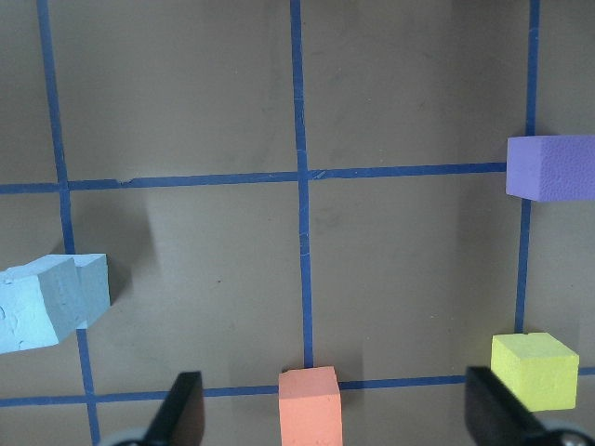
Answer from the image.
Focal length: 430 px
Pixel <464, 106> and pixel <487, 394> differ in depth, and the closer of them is pixel <487, 394>.
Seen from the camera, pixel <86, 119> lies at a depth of 42.7 centimetres.
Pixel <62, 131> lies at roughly 42.8 centimetres from the camera.
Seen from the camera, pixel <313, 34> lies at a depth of 42.1 centimetres.
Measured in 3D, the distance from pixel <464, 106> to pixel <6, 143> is 46.3 centimetres.
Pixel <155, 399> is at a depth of 48.1 centimetres.
